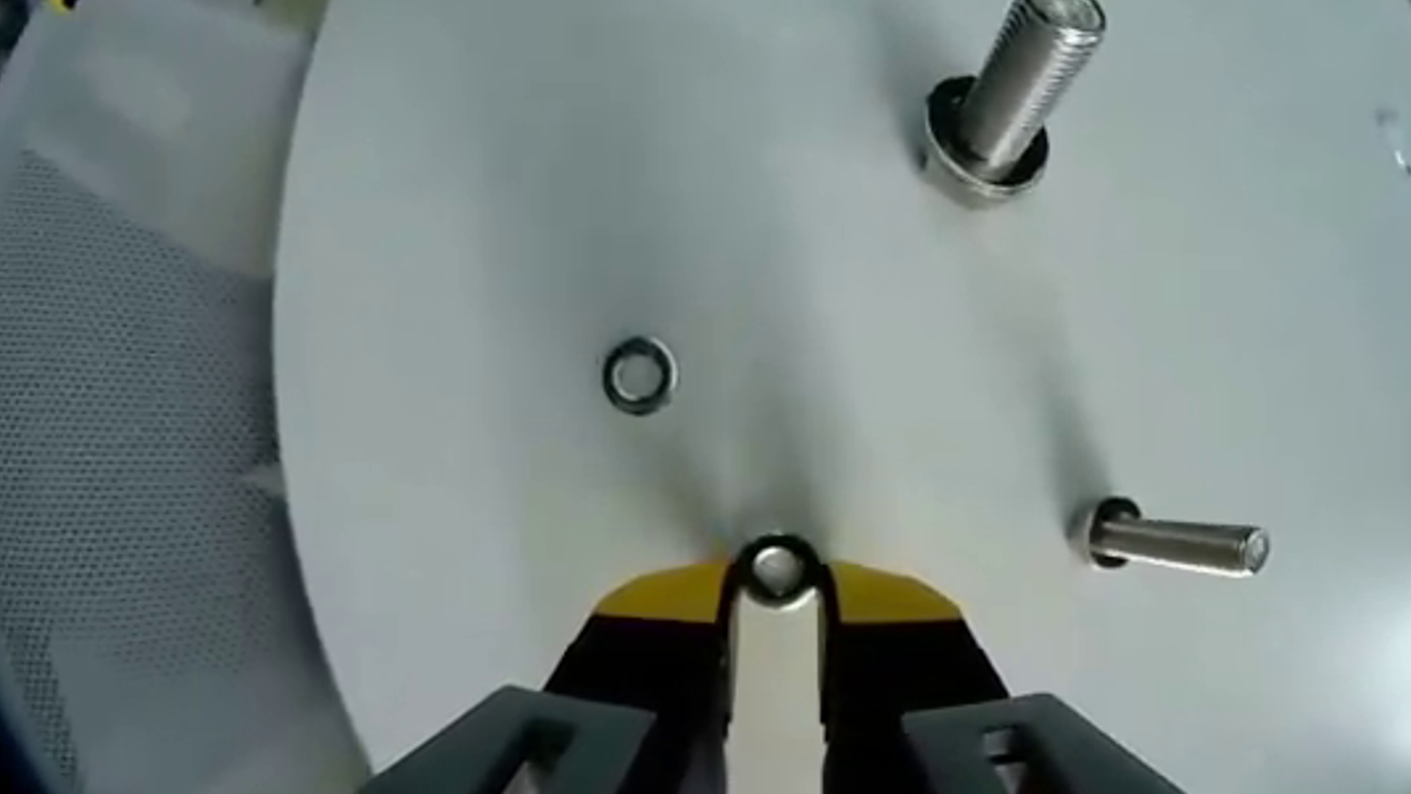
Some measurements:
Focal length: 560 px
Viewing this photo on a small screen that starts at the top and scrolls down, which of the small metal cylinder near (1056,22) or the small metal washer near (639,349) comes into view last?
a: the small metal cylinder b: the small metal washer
b: the small metal washer
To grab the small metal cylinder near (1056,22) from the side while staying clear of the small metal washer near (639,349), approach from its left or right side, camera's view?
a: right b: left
a: right
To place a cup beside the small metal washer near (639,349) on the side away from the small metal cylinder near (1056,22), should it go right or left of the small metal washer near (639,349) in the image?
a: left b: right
a: left
